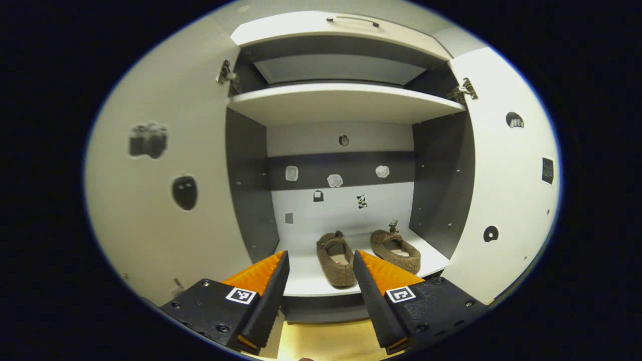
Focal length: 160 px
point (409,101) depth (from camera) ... 24.4 centimeters
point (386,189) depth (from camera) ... 50.4 centimeters
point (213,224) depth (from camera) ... 16.7 centimeters
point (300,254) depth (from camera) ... 43.5 centimeters
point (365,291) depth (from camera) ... 8.6 centimeters
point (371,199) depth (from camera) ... 51.0 centimeters
